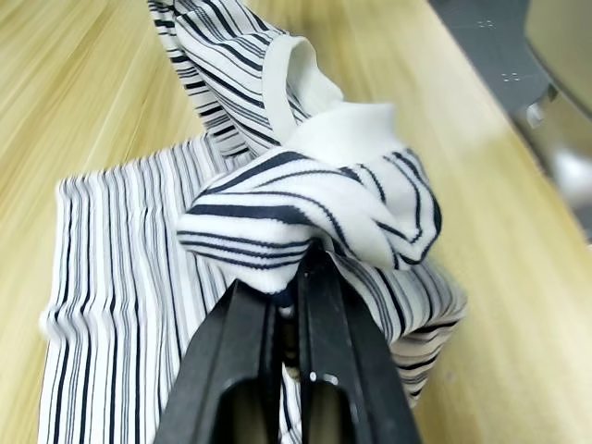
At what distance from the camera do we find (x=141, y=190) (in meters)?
0.256

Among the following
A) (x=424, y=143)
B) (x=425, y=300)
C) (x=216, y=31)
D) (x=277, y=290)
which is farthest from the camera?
(x=424, y=143)

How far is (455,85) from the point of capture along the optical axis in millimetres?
261

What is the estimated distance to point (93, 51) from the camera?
442mm

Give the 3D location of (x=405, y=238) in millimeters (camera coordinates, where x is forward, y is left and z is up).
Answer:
(77, -29, 0)

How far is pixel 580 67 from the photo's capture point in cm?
15.2

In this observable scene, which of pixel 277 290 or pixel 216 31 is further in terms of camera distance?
pixel 216 31

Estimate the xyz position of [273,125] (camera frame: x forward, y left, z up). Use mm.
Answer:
(134, 12, 54)

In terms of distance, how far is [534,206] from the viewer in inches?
7.32

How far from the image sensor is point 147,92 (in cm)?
35.1

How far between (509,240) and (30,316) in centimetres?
33.6

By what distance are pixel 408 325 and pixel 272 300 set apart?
63 mm

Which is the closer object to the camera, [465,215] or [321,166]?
[321,166]

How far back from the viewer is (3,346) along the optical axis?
19.6 centimetres

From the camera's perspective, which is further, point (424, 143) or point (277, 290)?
point (424, 143)

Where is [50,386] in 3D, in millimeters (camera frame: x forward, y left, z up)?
(176, 158, -95)

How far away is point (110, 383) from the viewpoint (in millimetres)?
170

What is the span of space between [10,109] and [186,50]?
1.371 ft

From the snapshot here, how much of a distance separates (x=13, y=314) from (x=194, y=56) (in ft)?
0.753

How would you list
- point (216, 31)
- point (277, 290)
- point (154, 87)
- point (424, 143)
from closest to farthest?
point (277, 290) → point (216, 31) → point (424, 143) → point (154, 87)

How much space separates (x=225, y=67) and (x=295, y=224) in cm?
12.8

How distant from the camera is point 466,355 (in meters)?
0.149

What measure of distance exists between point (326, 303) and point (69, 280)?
239 mm
